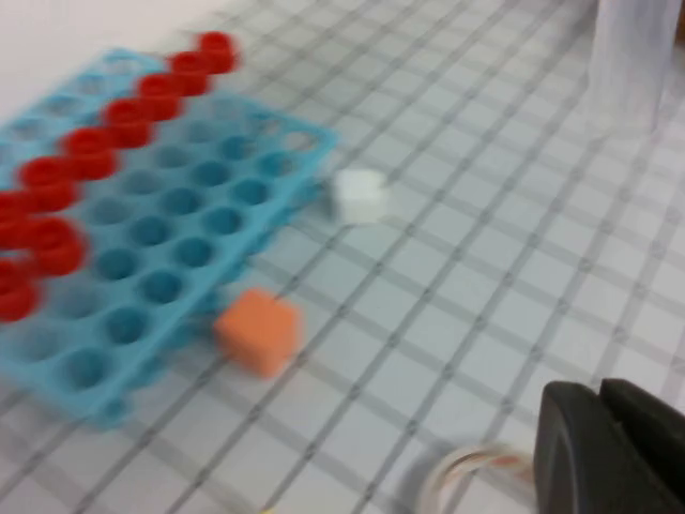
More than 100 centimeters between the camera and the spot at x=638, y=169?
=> No.
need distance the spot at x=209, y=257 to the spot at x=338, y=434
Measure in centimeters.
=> About 13.9 centimeters.
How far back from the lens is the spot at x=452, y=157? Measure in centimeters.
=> About 56.6 centimeters.
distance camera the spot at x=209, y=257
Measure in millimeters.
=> About 421 millimeters.
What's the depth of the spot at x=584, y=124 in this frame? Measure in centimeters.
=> About 60.5 centimeters.
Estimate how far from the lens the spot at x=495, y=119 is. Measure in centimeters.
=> About 60.6 centimeters.
